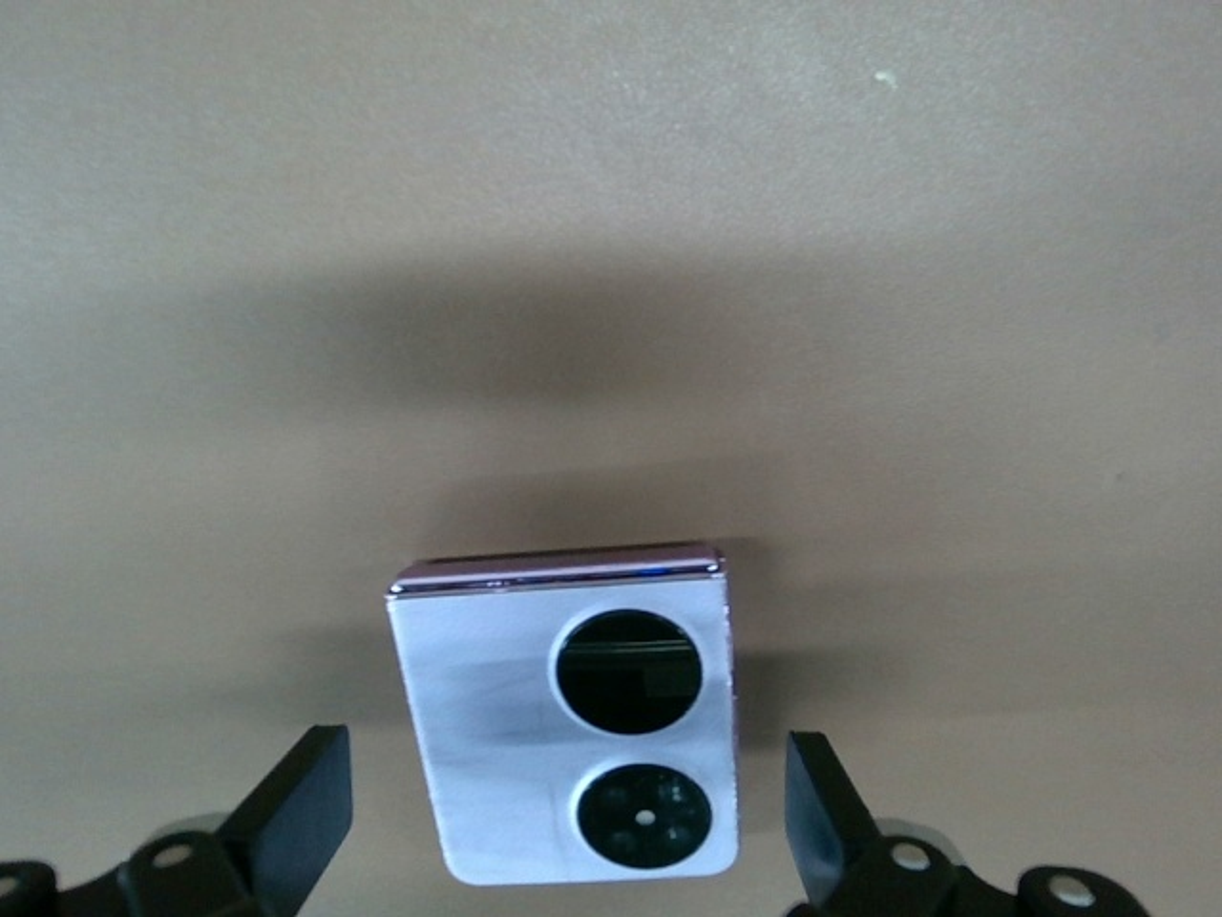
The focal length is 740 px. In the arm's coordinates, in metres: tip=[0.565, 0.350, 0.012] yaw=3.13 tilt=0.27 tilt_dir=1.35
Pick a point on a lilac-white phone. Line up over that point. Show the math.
Lilac-white phone: pixel (564, 719)
Going straight down, the gripper lands at: (571, 741)
Error right in the picture ~ -0.001 m
Error up in the picture ~ 0.006 m
Picture right, in the arm's axes = (cos(yaw), sin(yaw)) = (cos(3.13), sin(3.13)) = (-1.000, 0.012)
Picture up, in the arm's axes = (-sin(yaw), cos(yaw)) = (-0.012, -1.000)
Move = error right * picture right + error up * picture up = -0.001 * (-1.000, 0.012) + 0.006 * (-0.012, -1.000) = (0.001, -0.006) m
Target = tip + move = (0.565, 0.350) + (0.001, -0.006) = (0.566, 0.344) m
Length of the move = sqrt(0.001**2 + (-0.006)**2) = 0.006 m
Lined up already (within 0.02 m)? 0.006 < 0.02, so yes
